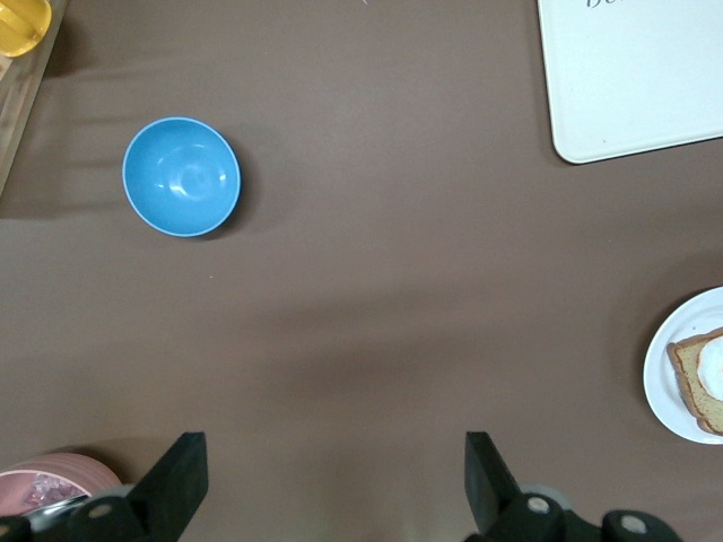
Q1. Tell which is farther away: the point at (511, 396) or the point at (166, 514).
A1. The point at (511, 396) is the more distant one.

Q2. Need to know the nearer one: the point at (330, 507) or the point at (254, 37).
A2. The nearer one is the point at (254, 37).

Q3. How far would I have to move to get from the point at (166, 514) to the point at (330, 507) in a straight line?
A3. Roughly 581mm.

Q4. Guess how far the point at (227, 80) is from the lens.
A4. That's 533mm.

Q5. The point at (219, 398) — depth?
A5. Depth: 603mm.

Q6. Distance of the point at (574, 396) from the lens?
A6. Somewhere near 608mm.

